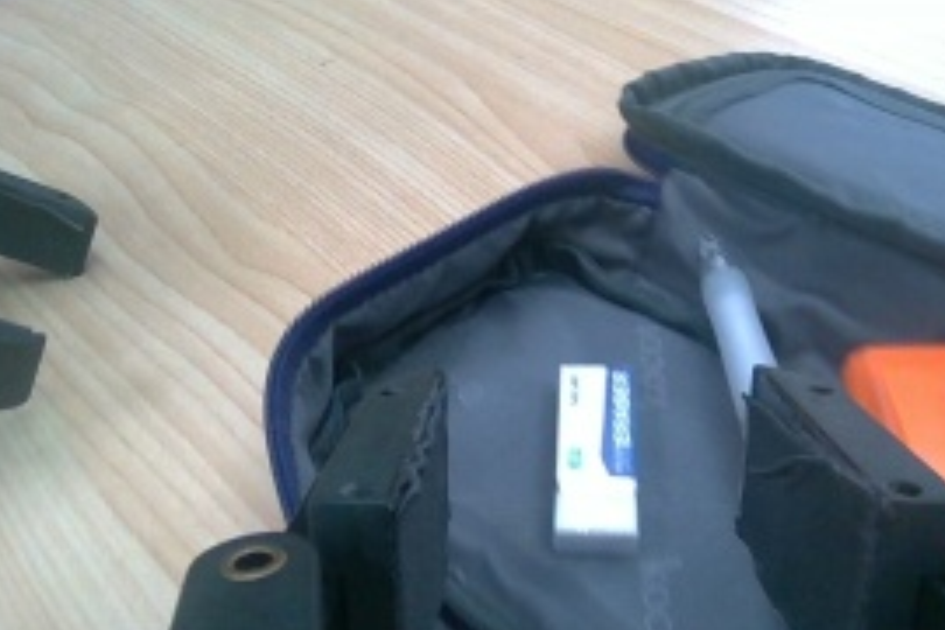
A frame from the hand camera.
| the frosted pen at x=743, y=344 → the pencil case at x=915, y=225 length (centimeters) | 5 |
